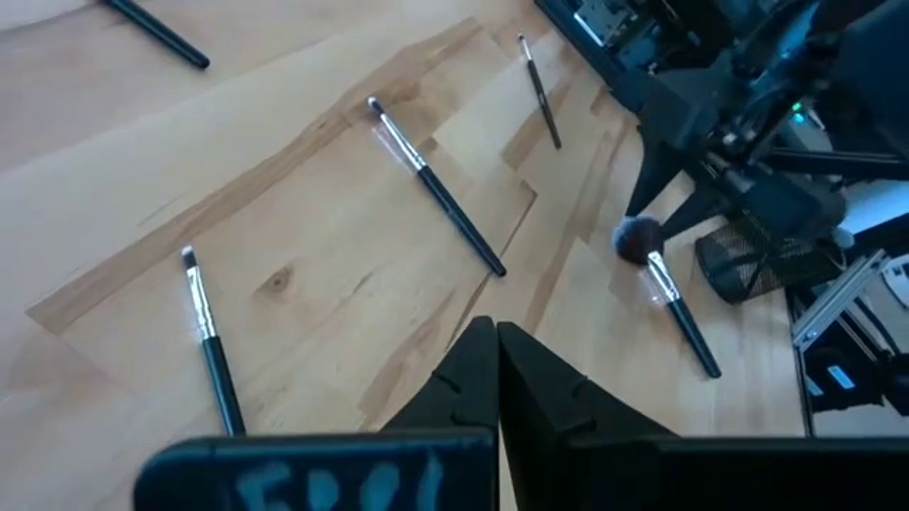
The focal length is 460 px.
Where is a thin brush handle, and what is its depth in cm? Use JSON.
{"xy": [683, 317], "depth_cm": 39.2}
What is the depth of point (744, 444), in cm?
3.6
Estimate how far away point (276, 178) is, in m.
0.225
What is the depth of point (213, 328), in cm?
17.6
